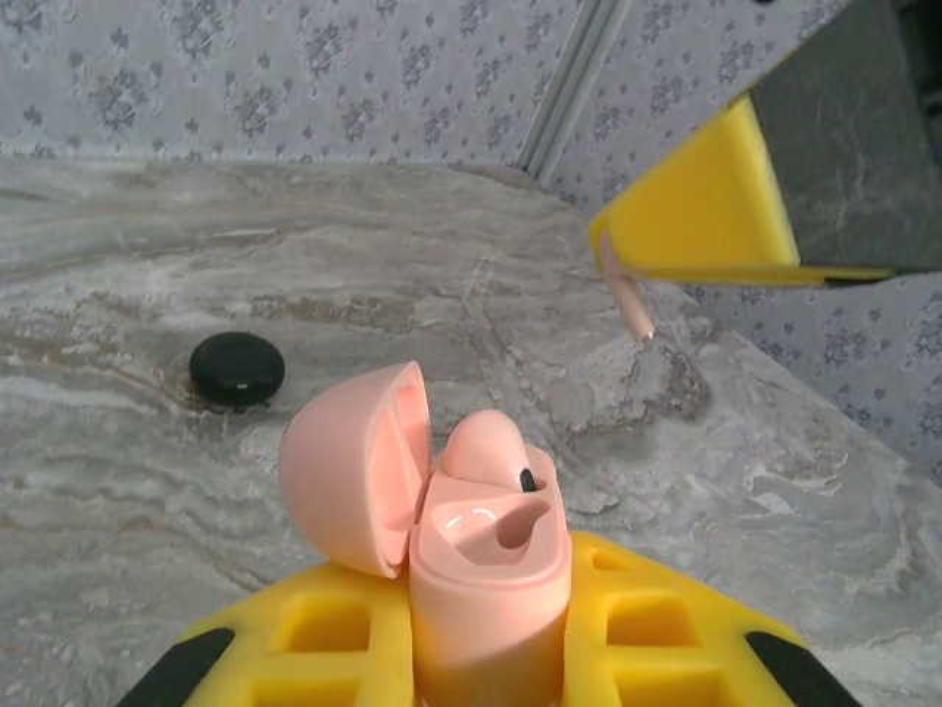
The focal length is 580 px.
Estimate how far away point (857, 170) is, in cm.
11.3
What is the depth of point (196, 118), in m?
0.508
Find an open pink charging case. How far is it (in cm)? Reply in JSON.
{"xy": [486, 575], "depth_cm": 6.5}
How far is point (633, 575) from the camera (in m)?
0.073
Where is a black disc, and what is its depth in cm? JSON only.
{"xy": [234, 368], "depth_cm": 30.9}
